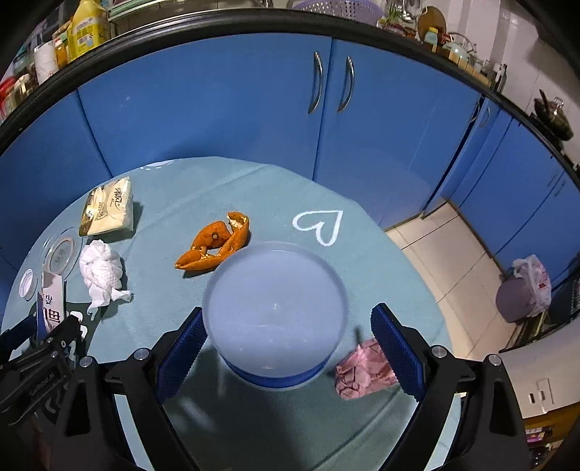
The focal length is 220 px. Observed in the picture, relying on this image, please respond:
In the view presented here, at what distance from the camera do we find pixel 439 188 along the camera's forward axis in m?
0.861

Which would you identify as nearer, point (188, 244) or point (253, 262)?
point (253, 262)

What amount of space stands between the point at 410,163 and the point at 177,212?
0.679 m

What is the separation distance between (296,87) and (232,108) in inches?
4.15

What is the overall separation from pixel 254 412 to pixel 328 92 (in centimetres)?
42.7

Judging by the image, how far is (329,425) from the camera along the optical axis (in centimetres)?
10.4

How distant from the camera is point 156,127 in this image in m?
0.235

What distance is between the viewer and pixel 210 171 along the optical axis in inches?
9.33

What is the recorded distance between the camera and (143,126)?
223 mm

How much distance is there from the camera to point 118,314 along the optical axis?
5.30 inches

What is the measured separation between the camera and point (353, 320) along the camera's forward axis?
14.8 cm

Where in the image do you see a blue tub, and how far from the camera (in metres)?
[272, 308], 0.102 metres

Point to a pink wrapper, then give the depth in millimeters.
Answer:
(363, 373), 105 millimeters

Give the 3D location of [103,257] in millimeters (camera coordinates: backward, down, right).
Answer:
(-132, 8, -148)

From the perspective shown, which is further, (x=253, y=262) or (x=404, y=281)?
(x=404, y=281)

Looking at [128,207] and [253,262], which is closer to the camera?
[253,262]

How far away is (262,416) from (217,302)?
8.0cm

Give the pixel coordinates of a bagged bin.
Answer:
(526,290)

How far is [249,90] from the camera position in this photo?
0.258 m

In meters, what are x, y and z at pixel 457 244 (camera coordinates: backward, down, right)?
(-0.970, -0.010, 0.920)
